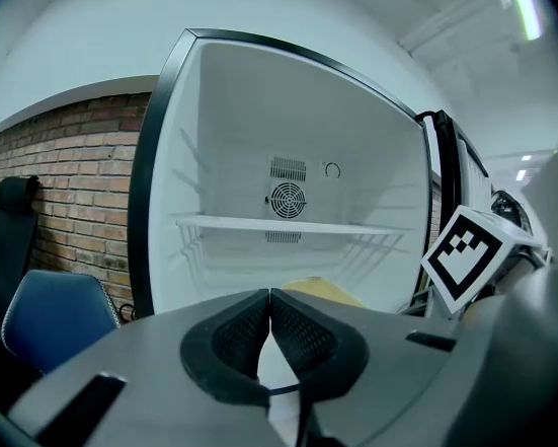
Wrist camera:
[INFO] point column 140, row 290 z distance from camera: 9.9 cm
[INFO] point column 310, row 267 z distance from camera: 39.4 cm
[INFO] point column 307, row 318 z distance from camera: 7.3 cm
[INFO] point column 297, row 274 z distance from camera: 38.5 cm
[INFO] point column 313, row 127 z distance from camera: 26.6 cm
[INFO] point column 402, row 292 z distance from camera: 24.0 cm
